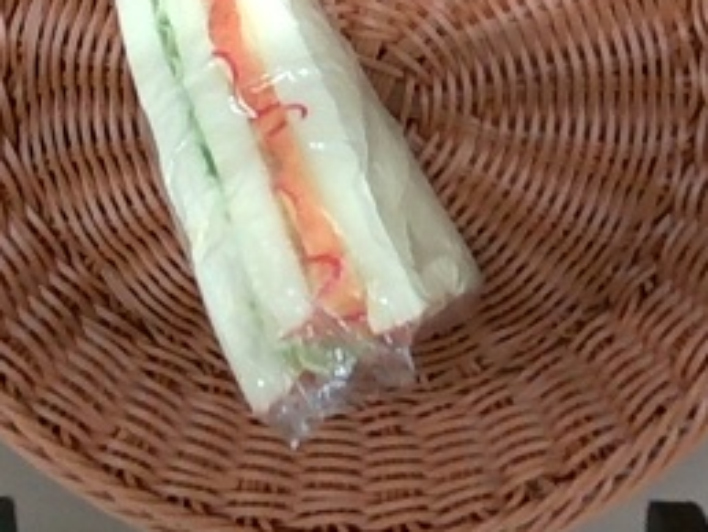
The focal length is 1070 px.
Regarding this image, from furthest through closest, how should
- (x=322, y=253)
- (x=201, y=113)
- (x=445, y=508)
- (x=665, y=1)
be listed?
(x=445, y=508) → (x=665, y=1) → (x=201, y=113) → (x=322, y=253)

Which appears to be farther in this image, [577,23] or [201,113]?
[577,23]

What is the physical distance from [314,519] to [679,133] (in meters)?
0.171

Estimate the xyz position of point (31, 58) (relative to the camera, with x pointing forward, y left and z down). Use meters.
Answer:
(0.341, 0.102, -0.067)

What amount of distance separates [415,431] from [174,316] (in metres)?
0.091

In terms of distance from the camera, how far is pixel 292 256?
9.73 inches

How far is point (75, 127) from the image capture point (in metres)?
0.349

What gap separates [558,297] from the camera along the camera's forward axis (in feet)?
1.171

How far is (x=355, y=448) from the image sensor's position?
36.8cm

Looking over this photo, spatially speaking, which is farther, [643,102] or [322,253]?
[643,102]

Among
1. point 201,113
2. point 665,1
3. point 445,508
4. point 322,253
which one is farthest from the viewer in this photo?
point 445,508

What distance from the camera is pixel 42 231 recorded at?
1.184ft

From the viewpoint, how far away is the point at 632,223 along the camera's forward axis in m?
0.347

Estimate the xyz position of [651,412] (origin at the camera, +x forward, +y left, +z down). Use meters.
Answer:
(0.328, -0.092, 0.045)

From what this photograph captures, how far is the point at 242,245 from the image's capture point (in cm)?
25.3

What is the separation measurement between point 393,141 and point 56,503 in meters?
0.212

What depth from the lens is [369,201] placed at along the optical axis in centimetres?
24.8

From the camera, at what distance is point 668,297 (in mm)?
338

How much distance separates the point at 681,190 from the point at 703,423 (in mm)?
74

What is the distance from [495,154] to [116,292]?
5.39 inches

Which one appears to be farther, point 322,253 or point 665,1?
point 665,1

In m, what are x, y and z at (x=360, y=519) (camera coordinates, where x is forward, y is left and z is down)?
(0.352, -0.003, 0.081)

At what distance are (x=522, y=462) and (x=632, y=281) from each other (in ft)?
0.227
